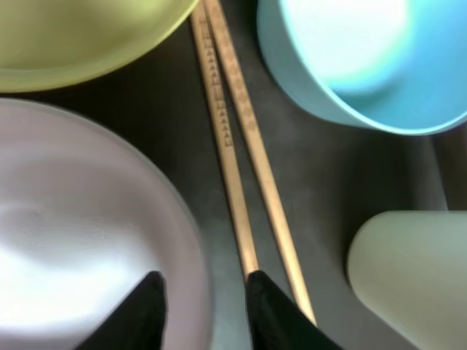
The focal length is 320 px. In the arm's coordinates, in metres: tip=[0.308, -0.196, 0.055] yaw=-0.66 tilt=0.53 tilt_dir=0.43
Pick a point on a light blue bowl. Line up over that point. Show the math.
Light blue bowl: at (456, 68)
Going straight down, the gripper lands at: (179, 259)
Gap right in the image ≈ 0.134 m
Gap up in the image ≈ 0.086 m
Image right, in the arm's axes = (cos(yaw), sin(yaw)) = (cos(-0.66), sin(-0.66)) = (0.790, -0.613)
Image up, in the arm's axes = (-sin(yaw), cos(yaw)) = (0.613, 0.790)
Move = gap right × image right + gap up × image up = 0.134 × (0.790, -0.613) + 0.086 × (0.613, 0.790) = (0.159, -0.014) m
Target = tip + move = (0.308, -0.196) + (0.159, -0.014) = (0.467, -0.210) m
Distance to move = √(0.159² + (-0.014)²) = 0.160 m
Lined up before moving (within 0.02 m)? 0.160 ≥ 0.02, so no
